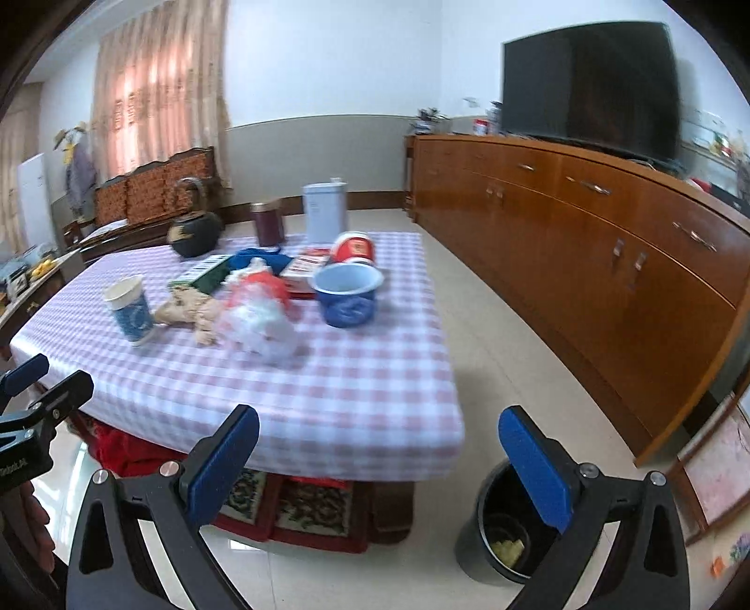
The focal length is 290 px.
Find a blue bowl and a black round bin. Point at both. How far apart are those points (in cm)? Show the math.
Blue bowl: pixel (350, 310), depth: about 32.0 cm
Black round bin: pixel (506, 513), depth: about 49.2 cm
Difference across the image: about 53.9 cm
Depth difference = 49.2 - 32.0 = 17.2 cm
Total distance = sqrt(difference across the image^2 + depth difference^2) = sqrt(53.9^2 + 17.2^2) = 56.6 cm
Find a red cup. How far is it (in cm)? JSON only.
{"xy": [352, 246], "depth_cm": 40.2}
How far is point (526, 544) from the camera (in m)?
0.429
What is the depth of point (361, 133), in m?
2.243
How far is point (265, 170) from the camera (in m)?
2.267
